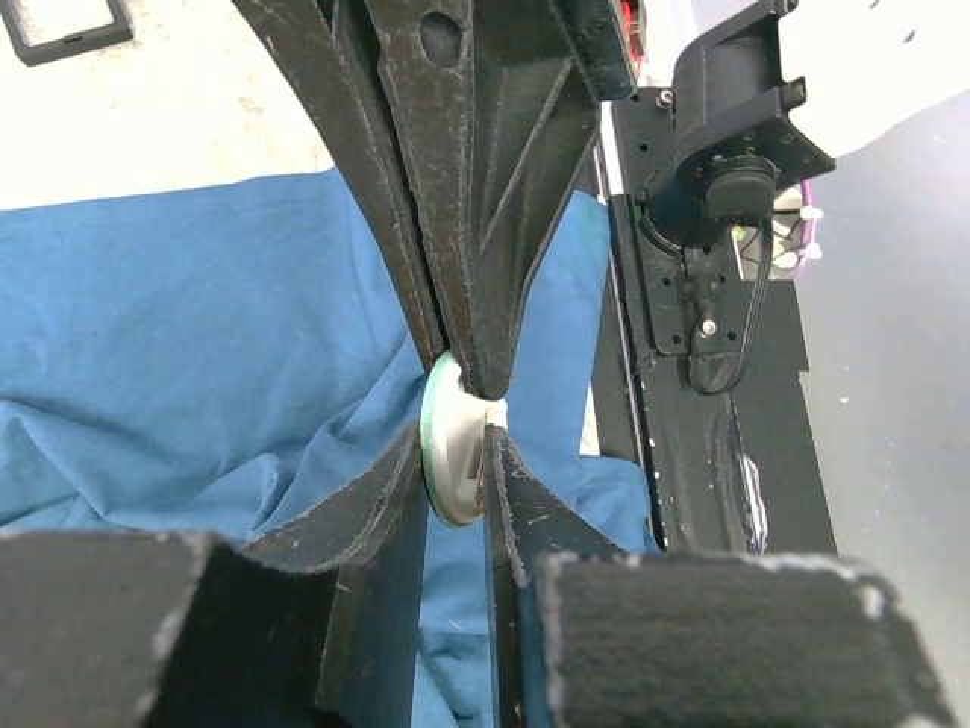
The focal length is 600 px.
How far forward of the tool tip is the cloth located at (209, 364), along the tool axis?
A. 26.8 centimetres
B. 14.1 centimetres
B.
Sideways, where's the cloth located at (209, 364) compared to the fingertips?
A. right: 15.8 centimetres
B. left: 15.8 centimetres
B.
